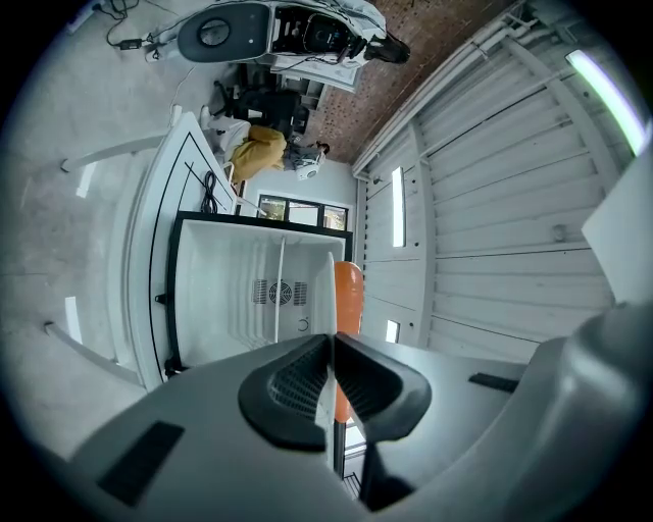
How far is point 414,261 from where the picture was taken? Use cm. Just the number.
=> 210
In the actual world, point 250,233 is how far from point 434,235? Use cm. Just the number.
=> 212
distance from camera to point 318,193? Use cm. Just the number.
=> 349
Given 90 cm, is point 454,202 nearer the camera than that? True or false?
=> false
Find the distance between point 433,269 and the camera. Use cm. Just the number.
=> 173
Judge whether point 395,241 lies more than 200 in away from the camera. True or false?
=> false
